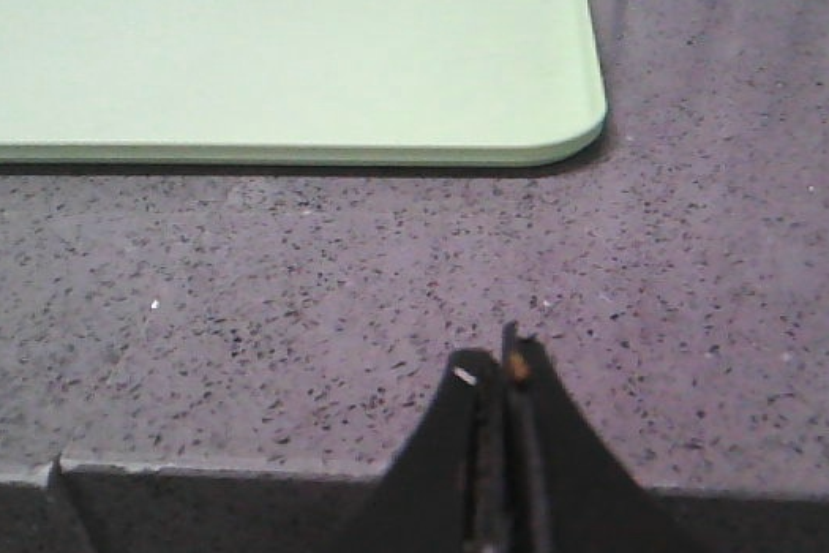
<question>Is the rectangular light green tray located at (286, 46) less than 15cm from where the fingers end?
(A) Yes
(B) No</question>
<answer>(B) No</answer>
